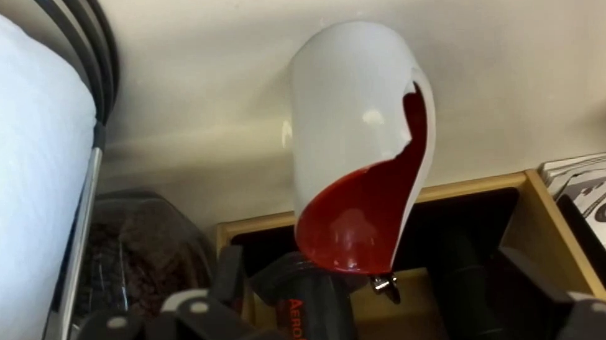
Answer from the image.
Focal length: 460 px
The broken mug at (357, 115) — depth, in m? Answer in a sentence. In this image, the depth of the broken mug at (357, 115) is roughly 0.194 m.
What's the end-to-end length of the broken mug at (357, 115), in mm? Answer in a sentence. Taking its longest dimension, the broken mug at (357, 115) measures about 132 mm.
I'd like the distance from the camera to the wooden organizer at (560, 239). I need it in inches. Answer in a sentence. In camera coordinates, the wooden organizer at (560, 239) has a depth of 12.6 in.
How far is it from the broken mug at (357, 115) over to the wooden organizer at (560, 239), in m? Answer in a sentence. distance from the broken mug at (357, 115) to the wooden organizer at (560, 239) is roughly 0.217 m
